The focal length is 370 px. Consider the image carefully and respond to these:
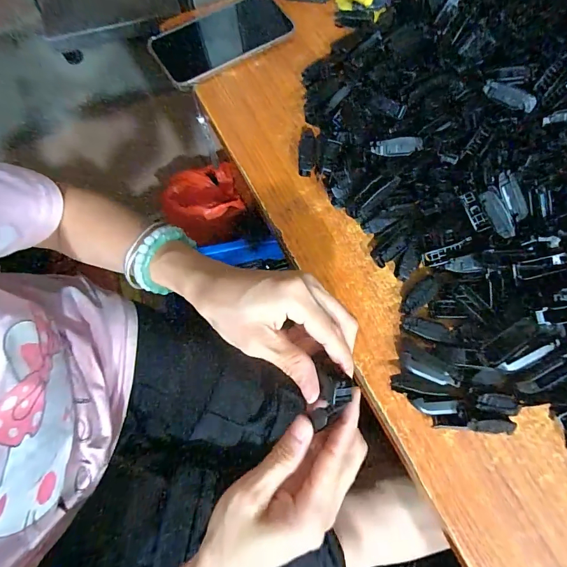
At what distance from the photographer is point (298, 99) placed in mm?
408

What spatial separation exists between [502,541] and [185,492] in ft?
1.00

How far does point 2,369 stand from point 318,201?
0.941 feet

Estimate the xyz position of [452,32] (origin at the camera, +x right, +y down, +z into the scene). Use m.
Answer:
(0.178, -0.264, 0.342)

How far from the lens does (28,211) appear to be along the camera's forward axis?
0.976 ft

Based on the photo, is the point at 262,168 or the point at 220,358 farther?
the point at 220,358

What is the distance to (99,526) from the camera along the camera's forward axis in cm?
41.6

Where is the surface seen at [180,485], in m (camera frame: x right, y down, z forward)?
(-0.108, 0.213, 0.443)

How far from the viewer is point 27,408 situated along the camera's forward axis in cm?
28.6

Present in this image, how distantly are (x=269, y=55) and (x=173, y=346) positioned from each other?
39.7 centimetres

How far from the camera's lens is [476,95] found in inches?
12.84

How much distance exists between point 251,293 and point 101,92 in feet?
4.09

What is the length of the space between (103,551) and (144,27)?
115.0 centimetres

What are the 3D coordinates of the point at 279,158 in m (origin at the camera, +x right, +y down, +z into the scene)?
(-0.002, -0.141, 0.393)

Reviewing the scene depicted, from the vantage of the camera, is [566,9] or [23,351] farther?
[566,9]

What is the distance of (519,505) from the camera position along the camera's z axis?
0.32 meters

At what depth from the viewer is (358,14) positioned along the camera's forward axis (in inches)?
16.53

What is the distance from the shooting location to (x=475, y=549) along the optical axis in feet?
1.04

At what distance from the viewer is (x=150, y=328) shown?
20.67 inches

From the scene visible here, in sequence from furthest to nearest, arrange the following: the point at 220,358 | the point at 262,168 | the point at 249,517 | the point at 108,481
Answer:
the point at 220,358
the point at 108,481
the point at 262,168
the point at 249,517

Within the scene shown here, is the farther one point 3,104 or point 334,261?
point 3,104

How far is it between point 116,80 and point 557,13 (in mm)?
1189

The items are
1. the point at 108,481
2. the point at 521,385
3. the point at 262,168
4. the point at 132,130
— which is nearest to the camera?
the point at 521,385
